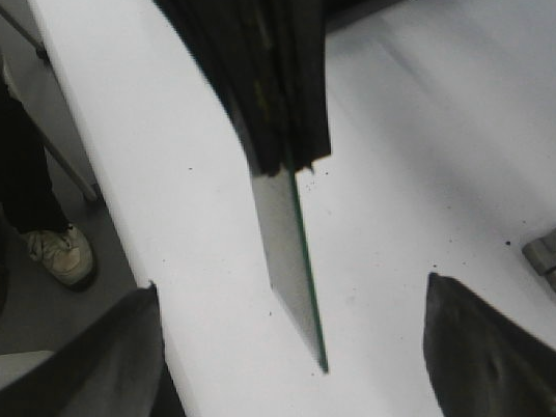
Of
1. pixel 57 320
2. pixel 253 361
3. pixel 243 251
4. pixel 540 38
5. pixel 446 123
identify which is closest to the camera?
pixel 253 361

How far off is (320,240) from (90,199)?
1156 millimetres

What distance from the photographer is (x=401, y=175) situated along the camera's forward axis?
13.62 inches

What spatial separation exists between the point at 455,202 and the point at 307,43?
9.90 inches

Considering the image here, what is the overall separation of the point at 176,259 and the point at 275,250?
0.158m

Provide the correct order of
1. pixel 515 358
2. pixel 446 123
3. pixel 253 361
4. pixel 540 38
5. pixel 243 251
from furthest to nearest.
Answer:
pixel 540 38, pixel 446 123, pixel 243 251, pixel 253 361, pixel 515 358

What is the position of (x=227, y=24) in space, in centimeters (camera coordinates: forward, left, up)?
(10.5, 1.1, 3.8)

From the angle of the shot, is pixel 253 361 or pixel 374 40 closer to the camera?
pixel 253 361

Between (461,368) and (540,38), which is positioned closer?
(461,368)

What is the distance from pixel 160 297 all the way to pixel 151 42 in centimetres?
21.7

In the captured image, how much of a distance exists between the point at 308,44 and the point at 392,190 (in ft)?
0.797

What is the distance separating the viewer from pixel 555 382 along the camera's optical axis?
73 millimetres

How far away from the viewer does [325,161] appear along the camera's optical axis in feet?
1.165

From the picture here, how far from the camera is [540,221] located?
324mm

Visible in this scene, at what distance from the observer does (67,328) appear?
1.215m

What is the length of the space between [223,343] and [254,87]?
0.729 feet

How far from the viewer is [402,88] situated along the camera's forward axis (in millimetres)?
379

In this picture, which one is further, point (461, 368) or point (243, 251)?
point (243, 251)

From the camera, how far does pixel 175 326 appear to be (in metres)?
0.309

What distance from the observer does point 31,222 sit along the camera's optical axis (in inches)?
46.42

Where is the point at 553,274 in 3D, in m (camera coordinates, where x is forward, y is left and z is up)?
(0.298, -0.159, -0.038)

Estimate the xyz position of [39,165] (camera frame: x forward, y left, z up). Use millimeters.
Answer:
(1069, 494, 90)

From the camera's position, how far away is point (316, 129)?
11.4cm
